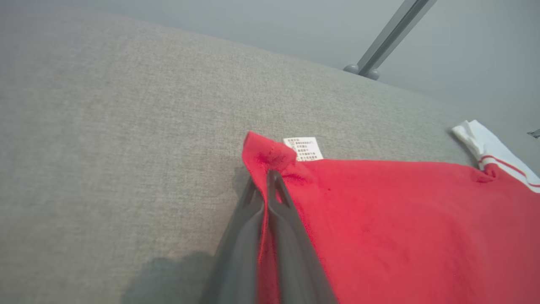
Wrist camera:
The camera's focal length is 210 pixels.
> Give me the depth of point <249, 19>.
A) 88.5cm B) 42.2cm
B
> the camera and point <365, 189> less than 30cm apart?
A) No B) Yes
B
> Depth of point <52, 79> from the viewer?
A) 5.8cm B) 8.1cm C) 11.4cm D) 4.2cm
C
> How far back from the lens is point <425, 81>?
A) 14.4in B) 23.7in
B
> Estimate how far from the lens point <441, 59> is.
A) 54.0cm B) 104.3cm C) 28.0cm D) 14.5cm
A
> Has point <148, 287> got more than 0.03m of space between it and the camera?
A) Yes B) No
A
